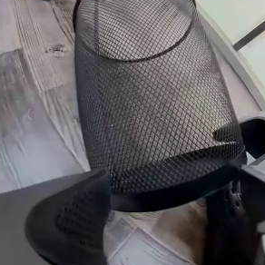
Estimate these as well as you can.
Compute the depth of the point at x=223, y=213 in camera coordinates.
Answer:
24.3 centimeters
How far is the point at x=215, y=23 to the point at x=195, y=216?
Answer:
158.4 centimeters
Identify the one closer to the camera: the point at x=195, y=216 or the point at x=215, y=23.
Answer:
the point at x=195, y=216
